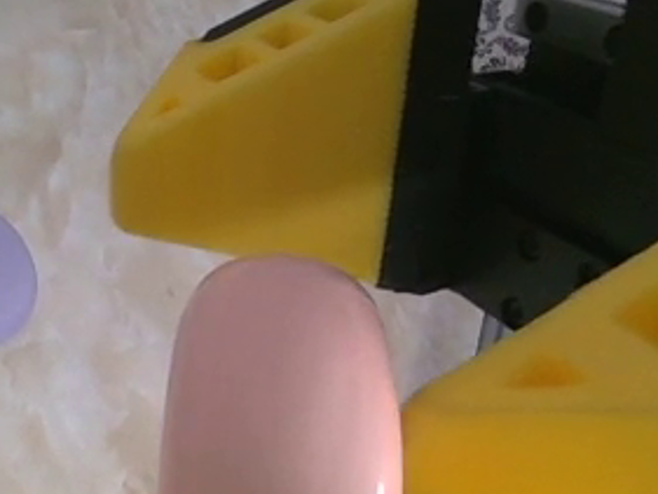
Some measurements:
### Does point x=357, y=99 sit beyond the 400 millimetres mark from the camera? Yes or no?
No.

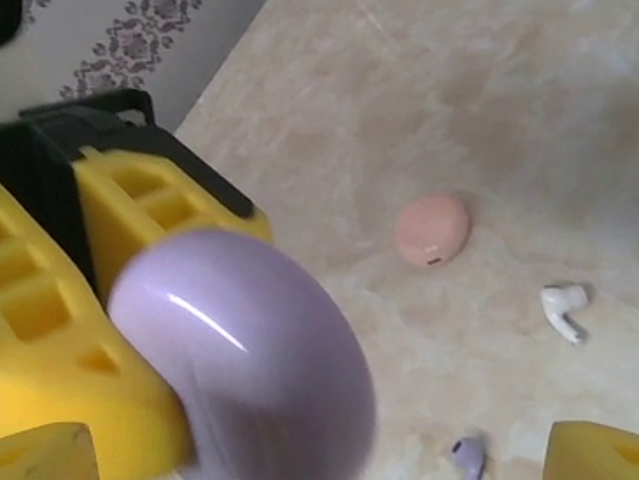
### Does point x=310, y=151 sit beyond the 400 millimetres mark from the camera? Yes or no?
Yes.

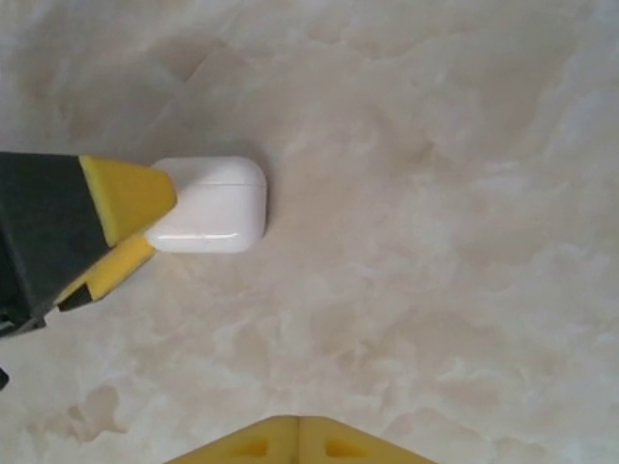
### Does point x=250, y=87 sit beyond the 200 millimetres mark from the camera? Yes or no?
Yes.

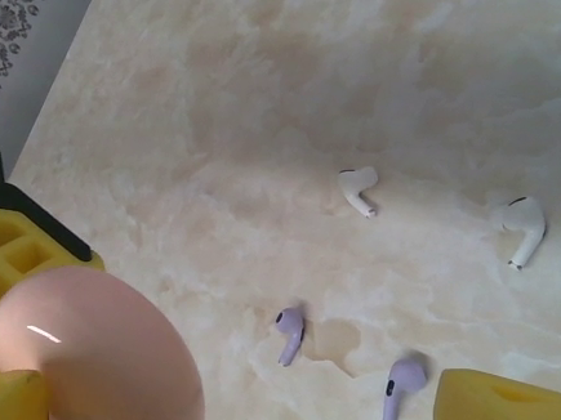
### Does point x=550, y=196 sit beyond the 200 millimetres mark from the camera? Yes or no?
Yes.

